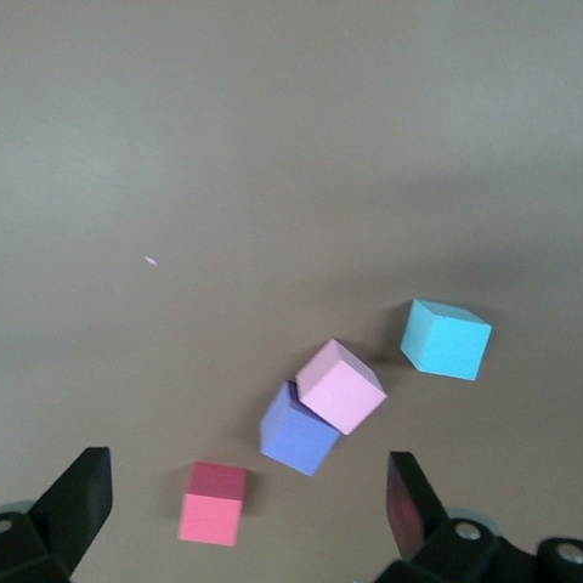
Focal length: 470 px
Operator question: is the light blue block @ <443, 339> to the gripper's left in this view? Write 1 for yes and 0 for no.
0
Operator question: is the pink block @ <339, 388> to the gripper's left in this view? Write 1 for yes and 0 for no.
0
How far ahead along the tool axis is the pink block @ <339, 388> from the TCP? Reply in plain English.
Along the tool axis, the pink block @ <339, 388> sits beyond the tool tip by 29.8 cm.
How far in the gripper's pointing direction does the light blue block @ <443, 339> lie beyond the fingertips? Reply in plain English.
The fingertips would draw even with the light blue block @ <443, 339> after a forward move of 29.0 cm.
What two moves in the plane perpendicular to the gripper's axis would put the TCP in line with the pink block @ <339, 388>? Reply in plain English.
To line the gripper up with the pink block @ <339, 388> in its own frame, it should move 6.9 cm right and 5.4 cm down.
